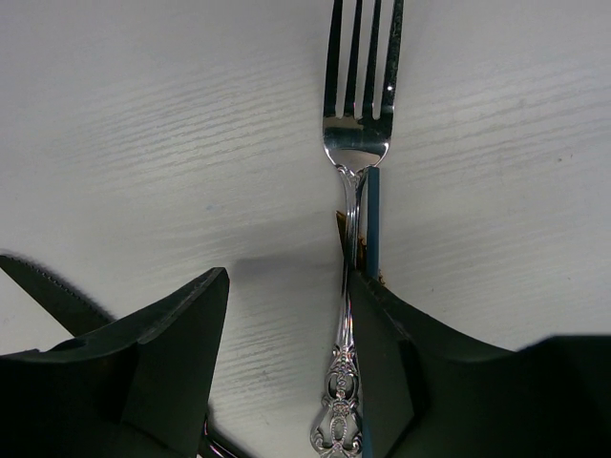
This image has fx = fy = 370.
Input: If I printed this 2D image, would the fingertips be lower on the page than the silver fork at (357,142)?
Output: yes
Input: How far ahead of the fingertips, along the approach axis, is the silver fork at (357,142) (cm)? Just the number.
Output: 3.5
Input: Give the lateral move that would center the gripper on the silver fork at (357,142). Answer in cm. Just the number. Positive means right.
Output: 2.6
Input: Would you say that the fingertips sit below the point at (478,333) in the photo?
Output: no
